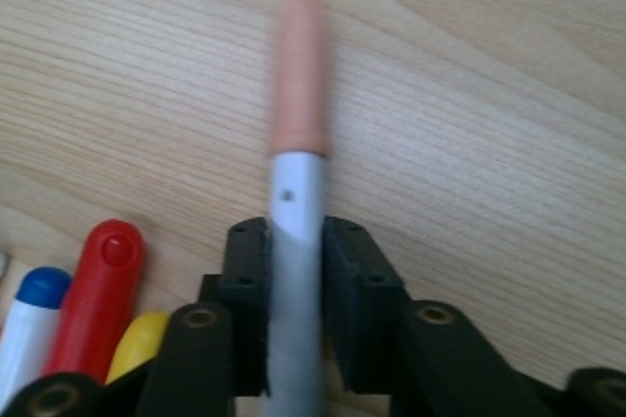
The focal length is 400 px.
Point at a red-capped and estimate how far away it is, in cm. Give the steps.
Position in the image: (99, 301)
Edge pixels: (67, 292), (132, 310)
Apparent span = sqrt((132 - 67)**2 + (310 - 292)**2) = 67 px
Physical span ~ 1.8 cm
Distance = focal length * physical span / apparent span = 400 * 1.8 / 67 = 10.7 cm
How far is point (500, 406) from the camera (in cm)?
5.0
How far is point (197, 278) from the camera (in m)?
0.116
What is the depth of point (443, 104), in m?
0.115
